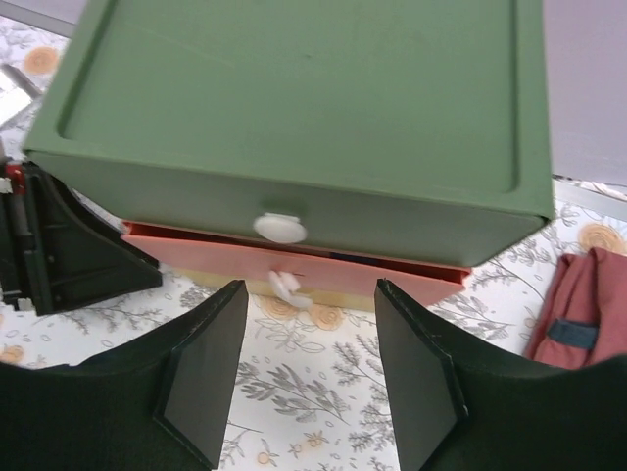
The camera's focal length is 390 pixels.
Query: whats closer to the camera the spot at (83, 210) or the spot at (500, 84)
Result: The spot at (500, 84).
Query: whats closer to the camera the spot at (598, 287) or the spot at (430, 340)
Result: The spot at (430, 340).
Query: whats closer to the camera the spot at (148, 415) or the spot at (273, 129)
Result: The spot at (148, 415).
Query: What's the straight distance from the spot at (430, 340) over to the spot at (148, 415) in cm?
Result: 6.0 centimeters.
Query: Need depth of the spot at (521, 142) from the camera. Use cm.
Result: 12.9 centimeters.
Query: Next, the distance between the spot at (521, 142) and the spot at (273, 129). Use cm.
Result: 8.5 centimeters.
